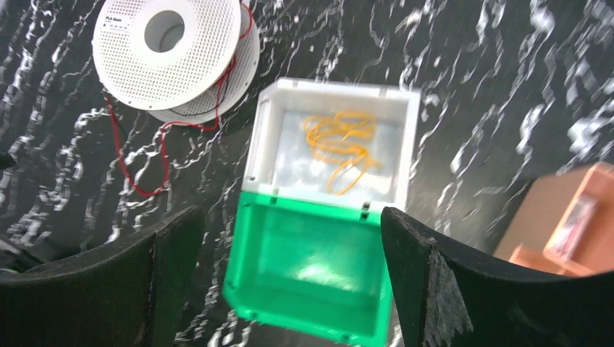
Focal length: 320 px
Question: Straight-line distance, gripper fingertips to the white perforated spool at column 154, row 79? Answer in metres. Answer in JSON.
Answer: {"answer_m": 0.309}

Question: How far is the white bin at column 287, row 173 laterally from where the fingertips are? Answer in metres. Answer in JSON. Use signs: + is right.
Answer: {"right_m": -0.015}

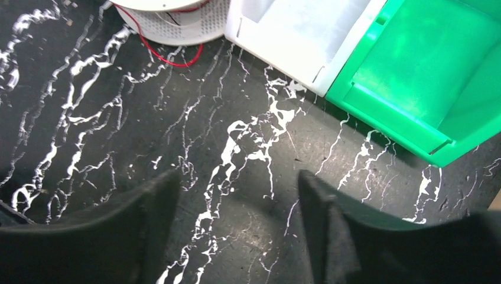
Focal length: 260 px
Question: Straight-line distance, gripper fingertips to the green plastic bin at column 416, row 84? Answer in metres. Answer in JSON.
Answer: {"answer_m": 0.225}

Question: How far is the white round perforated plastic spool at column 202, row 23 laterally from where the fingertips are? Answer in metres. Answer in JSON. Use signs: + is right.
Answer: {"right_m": -0.045}

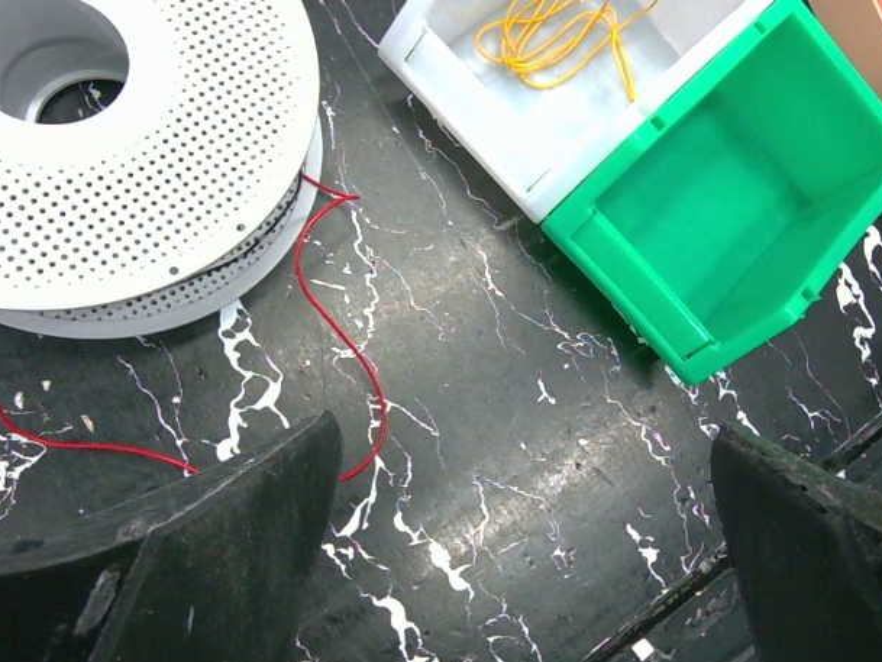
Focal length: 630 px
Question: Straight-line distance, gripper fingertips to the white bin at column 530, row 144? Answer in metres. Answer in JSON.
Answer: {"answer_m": 0.208}

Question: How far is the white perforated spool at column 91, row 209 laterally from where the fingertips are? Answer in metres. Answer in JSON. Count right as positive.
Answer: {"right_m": -0.163}

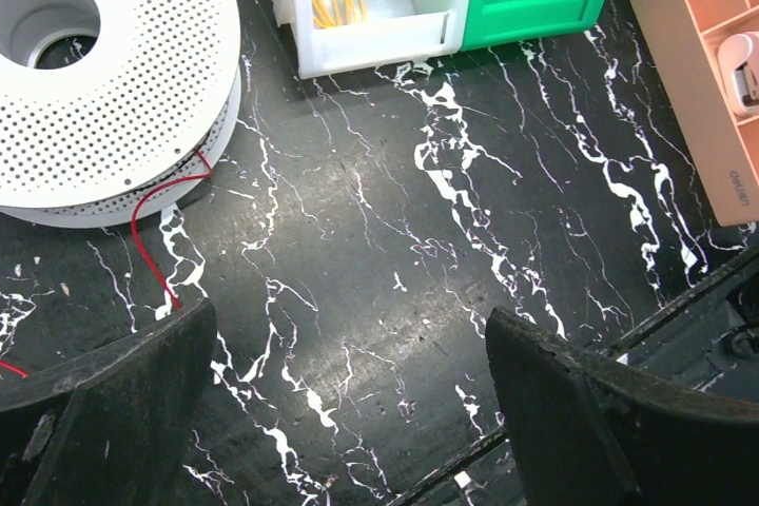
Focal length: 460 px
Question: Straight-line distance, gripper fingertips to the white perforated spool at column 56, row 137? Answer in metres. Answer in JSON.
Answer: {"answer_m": 0.184}

